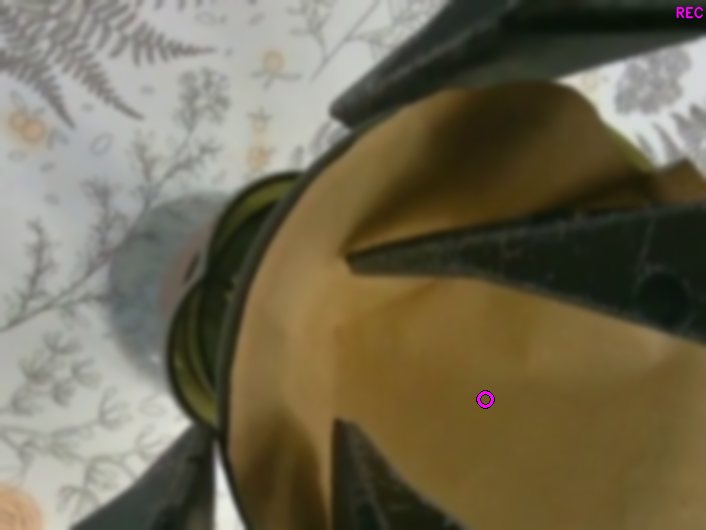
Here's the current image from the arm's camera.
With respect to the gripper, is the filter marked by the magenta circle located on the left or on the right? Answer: right
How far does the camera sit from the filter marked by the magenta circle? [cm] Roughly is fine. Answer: 16
